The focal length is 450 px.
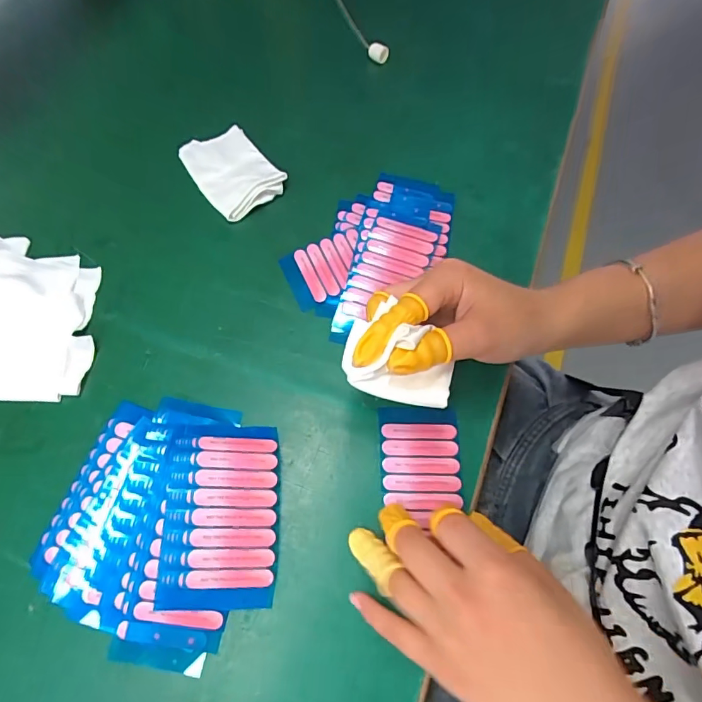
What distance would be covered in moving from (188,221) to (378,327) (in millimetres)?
226

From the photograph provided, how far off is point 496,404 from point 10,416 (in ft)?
1.15

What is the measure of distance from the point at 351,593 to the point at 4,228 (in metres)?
0.40

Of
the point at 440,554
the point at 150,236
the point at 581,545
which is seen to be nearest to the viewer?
the point at 440,554

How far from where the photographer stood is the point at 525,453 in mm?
444

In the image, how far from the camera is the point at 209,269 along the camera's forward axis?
0.37m

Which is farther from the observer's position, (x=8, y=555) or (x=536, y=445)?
(x=536, y=445)

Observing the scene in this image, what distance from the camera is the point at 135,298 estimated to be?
0.35 metres

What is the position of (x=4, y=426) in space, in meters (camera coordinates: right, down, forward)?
(-0.251, 0.054, 0.305)

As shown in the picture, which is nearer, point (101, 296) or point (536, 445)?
point (101, 296)

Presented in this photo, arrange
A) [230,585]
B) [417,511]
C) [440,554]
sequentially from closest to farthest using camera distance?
1. [440,554]
2. [230,585]
3. [417,511]

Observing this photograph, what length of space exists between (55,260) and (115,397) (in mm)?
140

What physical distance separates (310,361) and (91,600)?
0.21 meters

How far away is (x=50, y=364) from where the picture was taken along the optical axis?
32.2 centimetres

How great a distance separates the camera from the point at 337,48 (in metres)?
0.63

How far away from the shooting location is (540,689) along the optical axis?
0.20 metres

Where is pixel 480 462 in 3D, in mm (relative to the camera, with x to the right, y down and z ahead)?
(87, 77, 316)

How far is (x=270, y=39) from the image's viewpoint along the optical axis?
0.62 m

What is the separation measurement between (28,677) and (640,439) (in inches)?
16.50

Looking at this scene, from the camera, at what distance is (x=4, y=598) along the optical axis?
0.26m

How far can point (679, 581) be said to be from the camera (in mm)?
237

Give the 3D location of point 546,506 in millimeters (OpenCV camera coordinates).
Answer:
(156, 127, 377)

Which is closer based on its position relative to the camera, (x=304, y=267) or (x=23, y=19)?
(x=304, y=267)
